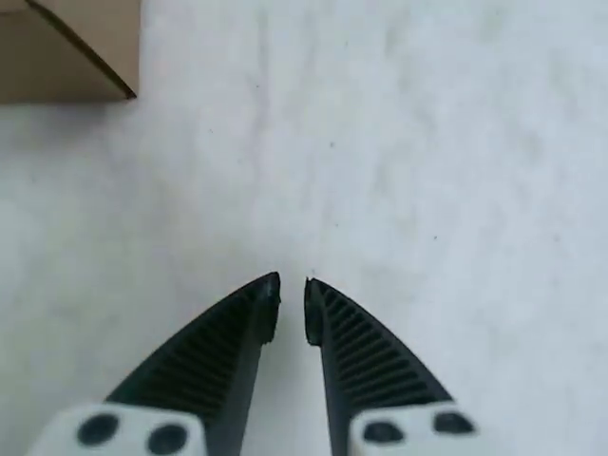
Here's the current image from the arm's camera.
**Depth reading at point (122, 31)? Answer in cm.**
15.1

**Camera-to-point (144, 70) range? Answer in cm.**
17.3

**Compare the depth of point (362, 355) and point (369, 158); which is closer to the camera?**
point (362, 355)

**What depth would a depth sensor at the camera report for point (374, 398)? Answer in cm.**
8.7

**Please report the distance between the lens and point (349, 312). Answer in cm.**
11.4

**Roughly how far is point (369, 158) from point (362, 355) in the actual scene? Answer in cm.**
9.7

